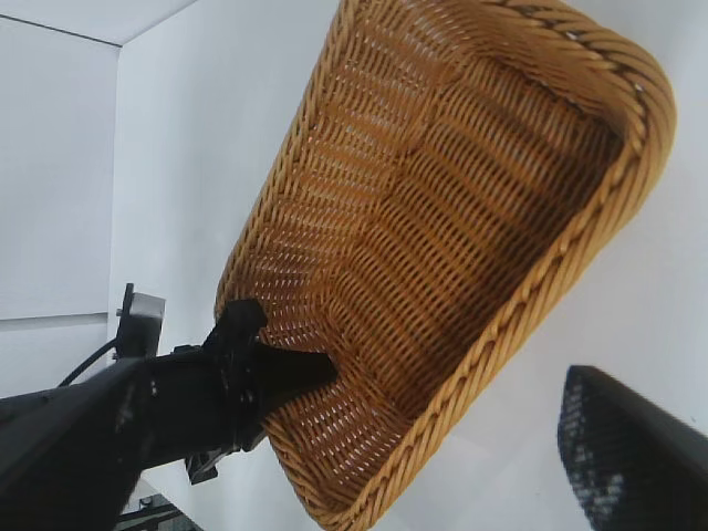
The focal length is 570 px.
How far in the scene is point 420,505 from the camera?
363 mm

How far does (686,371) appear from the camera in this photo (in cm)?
26.1

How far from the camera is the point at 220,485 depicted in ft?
1.81

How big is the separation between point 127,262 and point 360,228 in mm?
436

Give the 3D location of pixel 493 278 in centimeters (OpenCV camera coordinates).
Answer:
(7.9, 1.5, 32.9)

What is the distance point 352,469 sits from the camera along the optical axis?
0.33 metres

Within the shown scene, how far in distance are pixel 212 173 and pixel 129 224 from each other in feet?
0.68

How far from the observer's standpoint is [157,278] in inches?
25.96

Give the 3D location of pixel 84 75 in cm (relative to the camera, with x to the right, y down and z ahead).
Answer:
(-36.0, -23.4, 75.5)

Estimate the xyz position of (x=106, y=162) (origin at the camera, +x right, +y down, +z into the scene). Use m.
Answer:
(-0.345, -0.125, 0.785)

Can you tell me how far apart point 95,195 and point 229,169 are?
0.33 m

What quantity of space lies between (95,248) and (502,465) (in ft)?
2.18

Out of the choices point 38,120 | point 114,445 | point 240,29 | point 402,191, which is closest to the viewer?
point 114,445

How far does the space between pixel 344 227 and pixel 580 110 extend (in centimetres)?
16.9

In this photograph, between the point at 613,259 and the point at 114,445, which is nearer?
the point at 114,445

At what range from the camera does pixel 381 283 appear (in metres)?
0.39

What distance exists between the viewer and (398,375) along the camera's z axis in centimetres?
37.5

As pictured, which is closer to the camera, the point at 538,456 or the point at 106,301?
the point at 538,456

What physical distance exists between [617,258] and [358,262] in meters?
0.18

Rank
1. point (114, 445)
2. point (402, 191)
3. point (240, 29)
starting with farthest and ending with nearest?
point (240, 29) → point (402, 191) → point (114, 445)

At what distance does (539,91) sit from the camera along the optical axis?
1.038 ft

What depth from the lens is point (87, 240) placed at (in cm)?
79.0

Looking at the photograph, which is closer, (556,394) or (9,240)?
(556,394)
